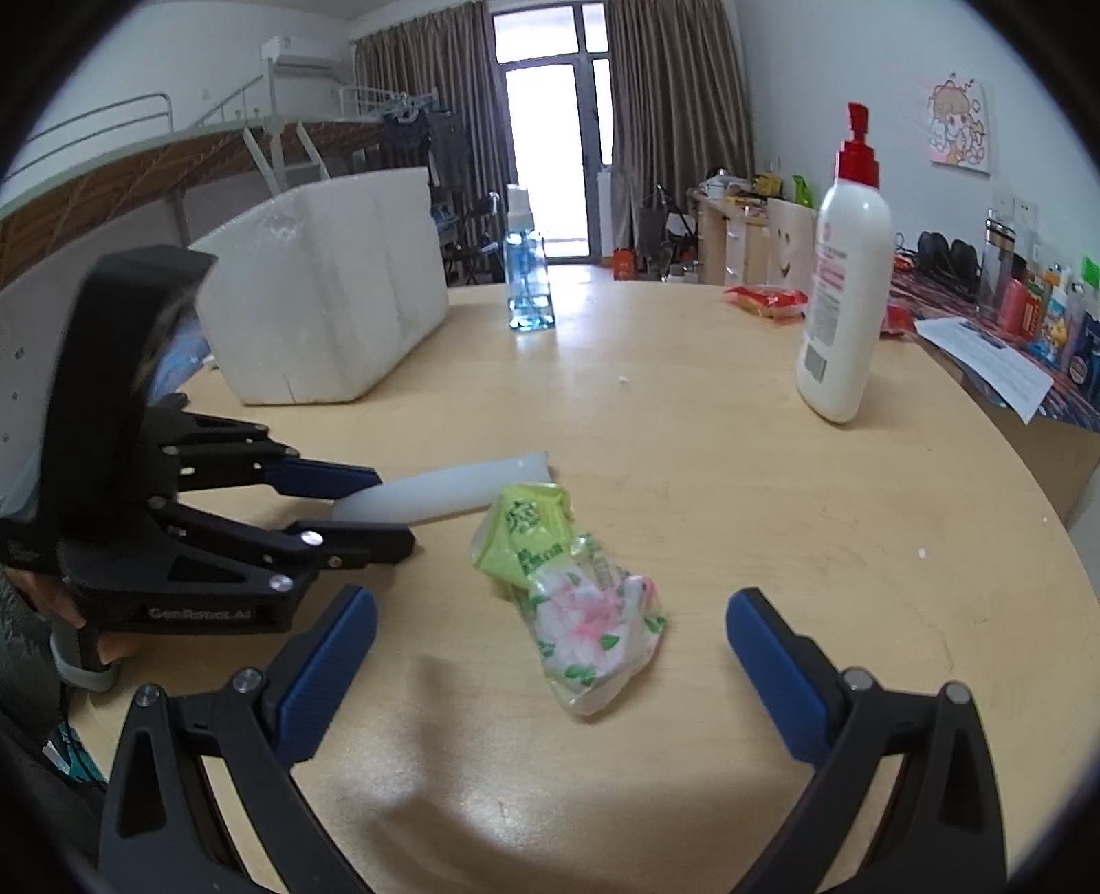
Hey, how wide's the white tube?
Around 22 mm
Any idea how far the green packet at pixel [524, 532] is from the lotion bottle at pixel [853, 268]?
Around 209 mm
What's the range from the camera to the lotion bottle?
Around 159 mm
